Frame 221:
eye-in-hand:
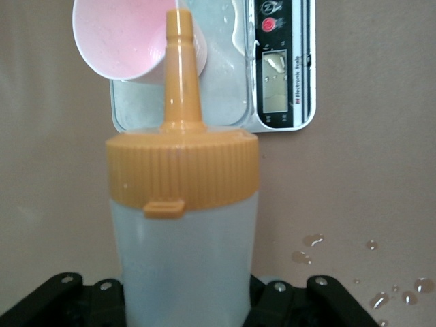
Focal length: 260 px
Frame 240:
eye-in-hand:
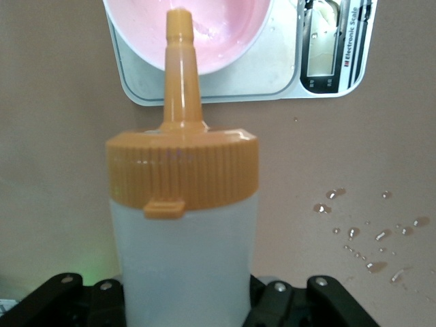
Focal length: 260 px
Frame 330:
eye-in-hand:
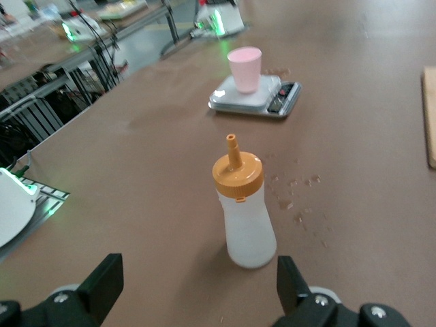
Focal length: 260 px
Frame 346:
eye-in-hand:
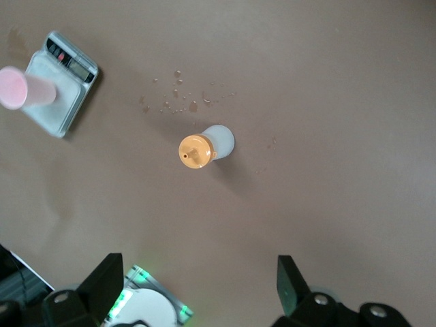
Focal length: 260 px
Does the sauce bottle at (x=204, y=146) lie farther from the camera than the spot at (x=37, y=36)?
No
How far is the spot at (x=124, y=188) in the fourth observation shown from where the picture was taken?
0.642 metres
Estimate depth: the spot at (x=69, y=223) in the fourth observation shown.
0.704 metres
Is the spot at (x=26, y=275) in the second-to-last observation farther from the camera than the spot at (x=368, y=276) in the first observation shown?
Yes
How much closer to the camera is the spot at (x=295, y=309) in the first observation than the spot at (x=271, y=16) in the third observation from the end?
0.090 metres
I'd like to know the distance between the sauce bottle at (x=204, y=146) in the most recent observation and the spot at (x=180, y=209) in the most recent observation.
0.259 metres
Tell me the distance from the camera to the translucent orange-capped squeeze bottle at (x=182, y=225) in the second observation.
0.074 metres
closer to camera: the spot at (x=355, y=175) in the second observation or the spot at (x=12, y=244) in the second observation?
The spot at (x=355, y=175) in the second observation
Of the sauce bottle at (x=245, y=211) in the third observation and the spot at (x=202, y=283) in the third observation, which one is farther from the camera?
The spot at (x=202, y=283) in the third observation
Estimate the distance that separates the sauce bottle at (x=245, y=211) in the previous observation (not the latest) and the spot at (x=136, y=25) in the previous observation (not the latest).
1.788 metres
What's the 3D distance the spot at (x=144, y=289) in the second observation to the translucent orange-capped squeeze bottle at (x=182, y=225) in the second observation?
0.028 metres
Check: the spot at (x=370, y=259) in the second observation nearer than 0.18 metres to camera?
No
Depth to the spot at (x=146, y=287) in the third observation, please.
0.367 metres
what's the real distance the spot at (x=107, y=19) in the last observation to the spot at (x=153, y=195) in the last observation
0.407 metres
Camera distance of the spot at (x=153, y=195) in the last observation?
0.628 metres
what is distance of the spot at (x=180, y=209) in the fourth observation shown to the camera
0.618 metres
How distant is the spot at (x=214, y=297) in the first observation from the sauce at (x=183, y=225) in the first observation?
0.028 metres
